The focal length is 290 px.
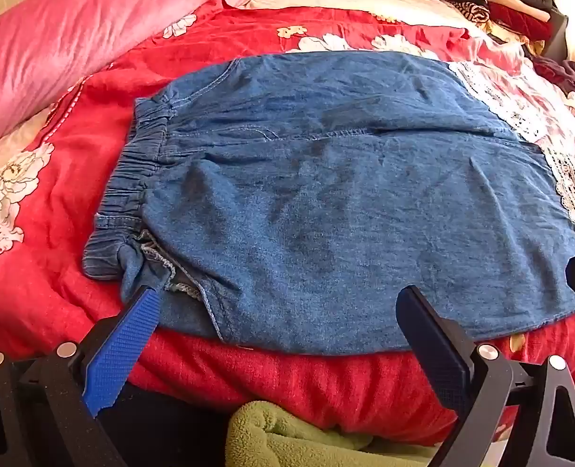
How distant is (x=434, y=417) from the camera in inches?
6.00

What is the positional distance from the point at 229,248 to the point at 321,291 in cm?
5.9

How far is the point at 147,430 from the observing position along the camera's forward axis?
0.405 ft

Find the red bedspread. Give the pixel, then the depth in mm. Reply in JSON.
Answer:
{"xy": [54, 267], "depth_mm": 168}

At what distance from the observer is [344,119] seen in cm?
25.0

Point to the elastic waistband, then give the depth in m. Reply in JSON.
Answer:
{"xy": [134, 178], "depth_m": 0.193}

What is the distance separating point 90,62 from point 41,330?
445 millimetres

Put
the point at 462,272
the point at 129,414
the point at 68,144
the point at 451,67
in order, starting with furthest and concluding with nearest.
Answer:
1. the point at 451,67
2. the point at 68,144
3. the point at 462,272
4. the point at 129,414

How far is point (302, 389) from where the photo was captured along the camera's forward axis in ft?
0.501

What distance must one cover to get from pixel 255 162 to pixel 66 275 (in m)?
0.165

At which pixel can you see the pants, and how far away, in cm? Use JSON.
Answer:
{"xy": [323, 192], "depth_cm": 20.4}

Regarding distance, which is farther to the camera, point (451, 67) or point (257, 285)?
point (451, 67)

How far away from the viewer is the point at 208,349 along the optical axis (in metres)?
0.149

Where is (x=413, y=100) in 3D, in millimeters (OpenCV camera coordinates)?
(143, -145, 280)

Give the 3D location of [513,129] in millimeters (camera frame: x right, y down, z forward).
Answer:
(314, -133, 292)

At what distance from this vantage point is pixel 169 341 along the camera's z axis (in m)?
0.149

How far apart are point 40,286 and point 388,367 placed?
23.0 centimetres

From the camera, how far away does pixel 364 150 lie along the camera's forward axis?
0.753 ft

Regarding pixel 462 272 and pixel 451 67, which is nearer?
pixel 462 272

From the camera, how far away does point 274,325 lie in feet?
0.491
